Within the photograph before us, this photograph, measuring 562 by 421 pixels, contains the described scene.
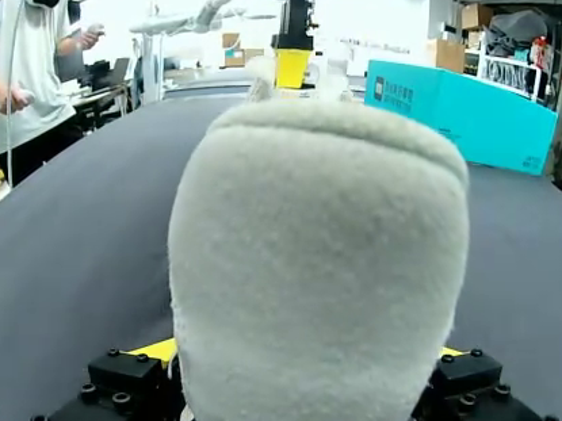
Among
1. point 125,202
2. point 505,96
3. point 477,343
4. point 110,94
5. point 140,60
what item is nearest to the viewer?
point 477,343

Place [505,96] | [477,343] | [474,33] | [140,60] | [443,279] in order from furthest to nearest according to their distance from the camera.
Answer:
[474,33] → [140,60] → [505,96] → [477,343] → [443,279]

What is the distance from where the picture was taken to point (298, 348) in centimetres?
5.1

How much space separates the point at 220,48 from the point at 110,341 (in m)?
4.386

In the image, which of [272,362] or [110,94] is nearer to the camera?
[272,362]

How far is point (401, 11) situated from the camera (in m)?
3.271

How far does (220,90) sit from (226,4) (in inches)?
23.79

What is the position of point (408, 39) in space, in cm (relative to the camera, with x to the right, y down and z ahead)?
(184.4, -261.6, 341.0)

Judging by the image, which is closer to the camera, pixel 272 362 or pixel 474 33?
pixel 272 362

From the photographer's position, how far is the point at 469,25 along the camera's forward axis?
3044mm

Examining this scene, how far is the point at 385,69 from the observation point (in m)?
0.532

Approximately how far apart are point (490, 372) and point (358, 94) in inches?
50.18

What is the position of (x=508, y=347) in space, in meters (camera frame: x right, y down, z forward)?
(0.136, 0.079, 0.114)

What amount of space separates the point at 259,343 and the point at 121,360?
0.161 feet

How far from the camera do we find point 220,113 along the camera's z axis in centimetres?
60.2

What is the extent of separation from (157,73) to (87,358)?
2.260m

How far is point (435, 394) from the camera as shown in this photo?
0.199 ft

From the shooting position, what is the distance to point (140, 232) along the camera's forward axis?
0.212 meters

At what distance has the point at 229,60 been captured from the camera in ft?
12.334

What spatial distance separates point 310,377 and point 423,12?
503.7cm

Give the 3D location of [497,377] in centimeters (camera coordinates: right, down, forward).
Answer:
(6.5, 4.9, 5.6)

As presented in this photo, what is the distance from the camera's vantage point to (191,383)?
2.36 inches

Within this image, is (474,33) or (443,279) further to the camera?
(474,33)
